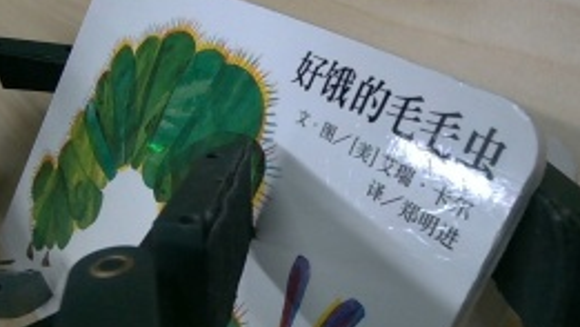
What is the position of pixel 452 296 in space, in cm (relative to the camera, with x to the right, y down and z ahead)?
(2.4, 2.0, 7.2)

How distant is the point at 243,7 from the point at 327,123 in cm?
4.7

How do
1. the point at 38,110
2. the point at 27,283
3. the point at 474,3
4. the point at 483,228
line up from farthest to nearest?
the point at 38,110
the point at 27,283
the point at 474,3
the point at 483,228

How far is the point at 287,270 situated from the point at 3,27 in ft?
0.963

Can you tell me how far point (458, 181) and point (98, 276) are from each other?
5.3 cm

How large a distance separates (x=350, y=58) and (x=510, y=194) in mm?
39

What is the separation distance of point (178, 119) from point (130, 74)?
4.3 centimetres

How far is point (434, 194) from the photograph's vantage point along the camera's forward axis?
0.076 meters

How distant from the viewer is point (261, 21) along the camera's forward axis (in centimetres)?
11.2

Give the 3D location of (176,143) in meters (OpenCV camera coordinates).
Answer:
(-0.030, -0.005, 0.130)

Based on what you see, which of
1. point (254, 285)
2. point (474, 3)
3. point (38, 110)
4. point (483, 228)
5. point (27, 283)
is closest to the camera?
point (483, 228)

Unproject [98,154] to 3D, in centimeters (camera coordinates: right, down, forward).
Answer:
(-6.4, -0.3, 16.8)

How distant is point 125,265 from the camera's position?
66mm

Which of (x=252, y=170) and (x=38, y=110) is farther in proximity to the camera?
(x=38, y=110)

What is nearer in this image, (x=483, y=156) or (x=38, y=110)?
(x=483, y=156)

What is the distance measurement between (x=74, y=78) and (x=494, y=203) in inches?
6.60

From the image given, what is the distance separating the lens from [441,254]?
74 mm

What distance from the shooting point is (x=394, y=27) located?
153 mm

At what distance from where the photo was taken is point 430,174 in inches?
3.04

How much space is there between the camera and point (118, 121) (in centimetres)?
16.3

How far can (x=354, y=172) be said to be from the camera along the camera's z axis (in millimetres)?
86

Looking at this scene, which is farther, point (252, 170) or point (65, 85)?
point (65, 85)

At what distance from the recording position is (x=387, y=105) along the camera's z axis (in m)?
0.084
